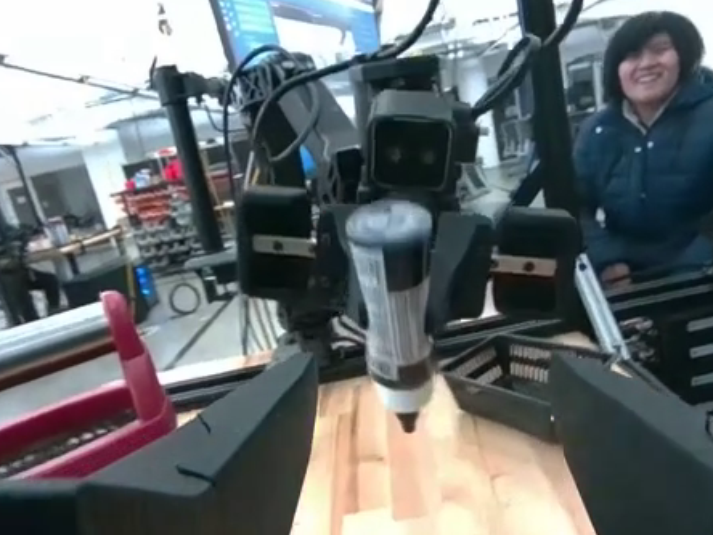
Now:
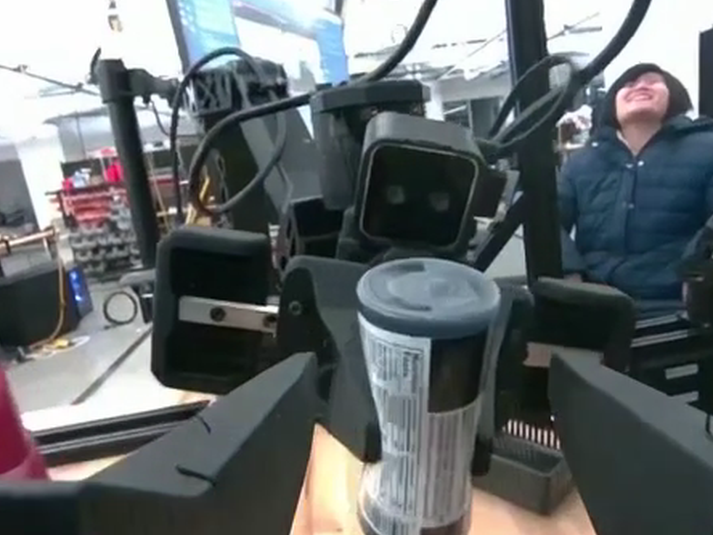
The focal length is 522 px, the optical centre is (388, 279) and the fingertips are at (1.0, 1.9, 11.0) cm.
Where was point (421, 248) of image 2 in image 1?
[416, 190]
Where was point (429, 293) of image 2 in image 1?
[388, 217]
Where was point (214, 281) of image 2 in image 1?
[274, 224]
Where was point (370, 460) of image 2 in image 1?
[364, 326]
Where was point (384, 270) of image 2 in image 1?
[363, 207]
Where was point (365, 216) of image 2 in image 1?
[374, 169]
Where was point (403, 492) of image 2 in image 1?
[383, 344]
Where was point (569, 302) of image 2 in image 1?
[525, 224]
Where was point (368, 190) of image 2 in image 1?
[374, 151]
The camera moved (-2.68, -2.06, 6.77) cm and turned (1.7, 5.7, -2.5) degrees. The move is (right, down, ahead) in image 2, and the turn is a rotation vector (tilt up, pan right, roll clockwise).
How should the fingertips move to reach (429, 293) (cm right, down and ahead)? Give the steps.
Match in image 1: (388, 217)
Lens distortion: small
With the camera's turn undone = (388, 217) rotated by (-1.7, -5.7, 2.5) degrees = (338, 231)
Shift in x = 338 - 429 = -91 px
Pixels from centre = 338 - 388 = -50 px
Depth = (focal length * move right - pixels from centre * move ahead) / shift = (522 * (-2.68) - (-50) * 6.77) / (-91) = (-1398.96 - (-338.5)) / (-91) = -1060.46 / (-91) = 11.7 cm
Right of the camera = (x - centre x) * depth / focal length = (429 - 388) * 11.7 / 522 = 0.9 cm
Down from the camera = (y - centre y) * depth / focal length = (293 - 279) * 11.7 / 522 = 0.3 cm
Offset = (right, down, depth) - fingertips = (0.9, 0.3, 11.7) - (1.0, 1.9, 11.0) = (-0.1, -1.6, 0.7) cm
Between the fingers? maybe
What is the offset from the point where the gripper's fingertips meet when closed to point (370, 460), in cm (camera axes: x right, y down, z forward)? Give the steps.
Match in image 1: (364, 326)
Lens distortion: small
With the camera's turn undone = (364, 326) rotated by (-1.7, -5.7, 2.5) degrees = (309, 340)
Shift in y = 340 - 460 = -120 px
Pixels from centre = 340 - 279 = 61 px
Depth = (focal length * move down - pixels from centre * move ahead) / shift = (522 * (-2.06) - 61 * 6.77) / (-120) = (-1075.32 - 412.97) / (-120) = -1488.29 / (-120) = 12.4 cm
Right of the camera = (x - centre x) * depth / focal length = (370 - 388) * 12.4 / 522 = -0.4 cm
Down from the camera = (y - centre y) * depth / focal length = (460 - 279) * 12.4 / 522 = 4.3 cm
Offset = (right, down, depth) - fingertips = (-0.4, 4.3, 12.4) - (1.0, 1.9, 11.0) = (-1.4, 2.4, 1.4) cm
Between the fingers? no
